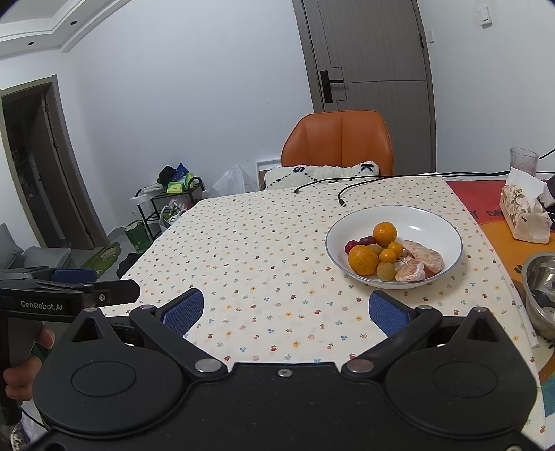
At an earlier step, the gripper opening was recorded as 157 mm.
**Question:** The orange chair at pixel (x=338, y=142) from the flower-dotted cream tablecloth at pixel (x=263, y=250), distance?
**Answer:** The distance is about 0.73 m.

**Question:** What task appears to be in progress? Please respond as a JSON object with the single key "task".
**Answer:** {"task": "unclear; possibly approaching the table to pick up an item"}

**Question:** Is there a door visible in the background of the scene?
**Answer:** Yes, a door is visible in the background.

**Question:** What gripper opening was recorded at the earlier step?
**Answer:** The gripper opening recorded at the earlier step was 157 mm.

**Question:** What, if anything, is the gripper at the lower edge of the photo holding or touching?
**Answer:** The gripper does not appear to be holding anything.

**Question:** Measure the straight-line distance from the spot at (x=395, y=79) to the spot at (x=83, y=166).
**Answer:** It comes to 3.00 m.

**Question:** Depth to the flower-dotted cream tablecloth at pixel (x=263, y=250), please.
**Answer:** Approximately 0.46 m.

